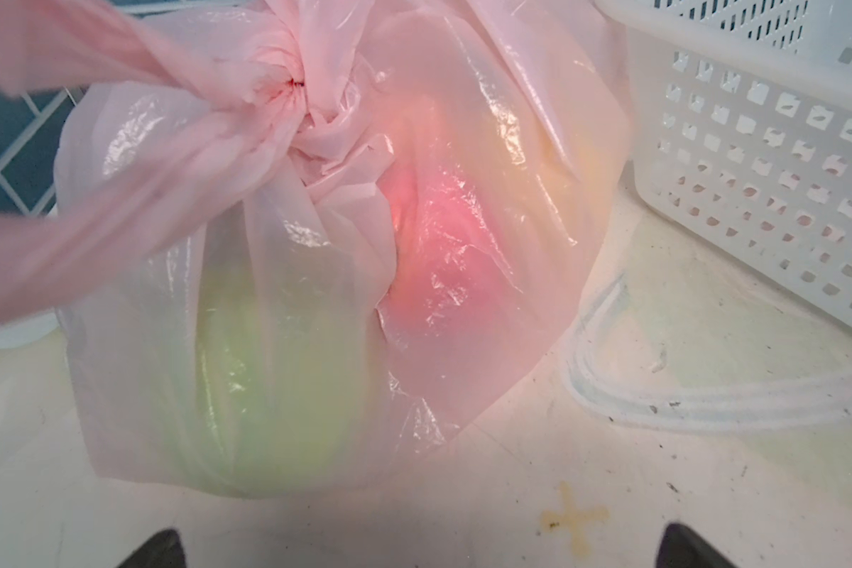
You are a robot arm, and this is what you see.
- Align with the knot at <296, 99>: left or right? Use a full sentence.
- In this image, the knot at <296, 99> sits on the gripper's left.
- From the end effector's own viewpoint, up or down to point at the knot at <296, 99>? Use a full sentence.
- To be aimed dead at the knot at <296, 99>, I should move in my camera view up.
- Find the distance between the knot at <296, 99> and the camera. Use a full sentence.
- The camera is separated from the knot at <296, 99> by 14.0 centimetres.
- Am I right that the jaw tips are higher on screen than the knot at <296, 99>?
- No.
